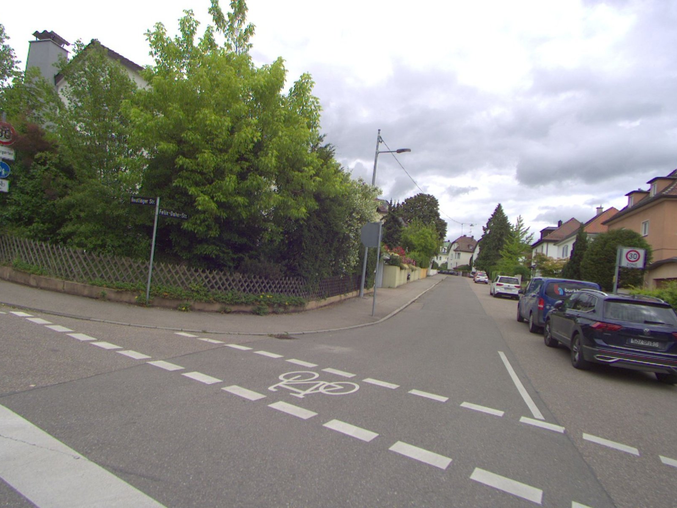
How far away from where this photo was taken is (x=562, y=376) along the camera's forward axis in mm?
8220

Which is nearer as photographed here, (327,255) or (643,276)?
(327,255)

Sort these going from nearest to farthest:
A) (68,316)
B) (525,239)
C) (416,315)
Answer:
(68,316)
(416,315)
(525,239)

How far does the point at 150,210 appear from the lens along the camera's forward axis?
11.4 meters

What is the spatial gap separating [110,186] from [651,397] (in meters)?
13.3

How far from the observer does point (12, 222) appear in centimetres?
1149

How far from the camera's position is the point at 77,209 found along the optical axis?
36.3ft

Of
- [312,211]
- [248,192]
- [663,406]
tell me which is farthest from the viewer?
[312,211]

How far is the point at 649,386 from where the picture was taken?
8.38 metres

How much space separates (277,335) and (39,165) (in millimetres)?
8893

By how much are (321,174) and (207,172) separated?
3.32 meters

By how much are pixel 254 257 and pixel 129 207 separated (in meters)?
3.81

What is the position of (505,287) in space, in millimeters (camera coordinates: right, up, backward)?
(12095, -2332, -30994)

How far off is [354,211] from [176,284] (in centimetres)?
807

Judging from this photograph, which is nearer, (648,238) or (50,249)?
(50,249)

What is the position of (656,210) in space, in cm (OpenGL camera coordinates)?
(2235, 293, -3087)

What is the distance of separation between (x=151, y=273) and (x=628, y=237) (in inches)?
1173

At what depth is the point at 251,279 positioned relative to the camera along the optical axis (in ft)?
38.6

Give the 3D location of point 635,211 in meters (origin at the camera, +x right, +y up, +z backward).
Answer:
(23.04, 3.12, -33.92)

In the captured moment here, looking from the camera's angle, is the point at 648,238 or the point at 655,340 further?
the point at 648,238

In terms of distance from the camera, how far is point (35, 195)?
445 inches

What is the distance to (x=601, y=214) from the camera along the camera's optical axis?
5341 centimetres

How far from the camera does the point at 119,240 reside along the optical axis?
1180 centimetres
